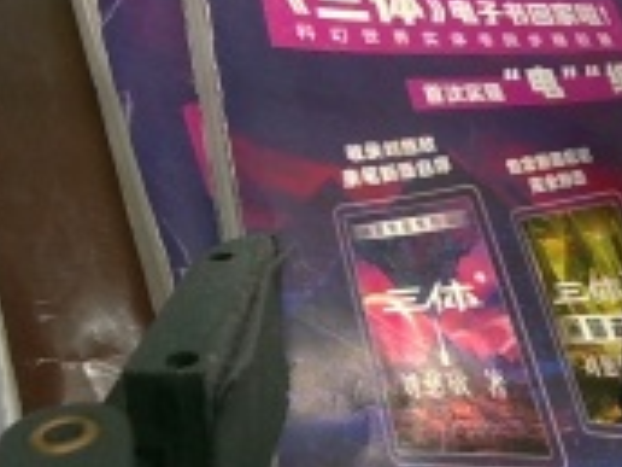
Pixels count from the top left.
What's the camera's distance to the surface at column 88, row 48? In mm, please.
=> 186 millimetres
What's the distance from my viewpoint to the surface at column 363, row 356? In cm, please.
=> 16.0 centimetres
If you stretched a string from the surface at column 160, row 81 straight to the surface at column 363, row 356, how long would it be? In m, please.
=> 0.077 metres
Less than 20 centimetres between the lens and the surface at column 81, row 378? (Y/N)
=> Y
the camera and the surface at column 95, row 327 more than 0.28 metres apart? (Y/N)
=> N
